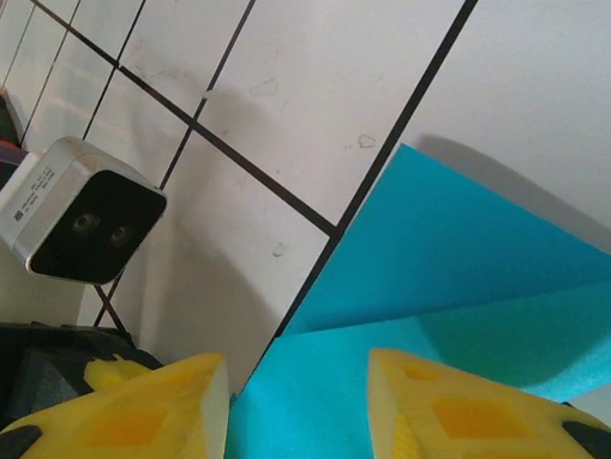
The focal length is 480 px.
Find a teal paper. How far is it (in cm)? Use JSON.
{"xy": [433, 243], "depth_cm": 12.7}
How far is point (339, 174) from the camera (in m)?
0.157
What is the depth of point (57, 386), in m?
0.133
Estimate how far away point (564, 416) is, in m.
0.064
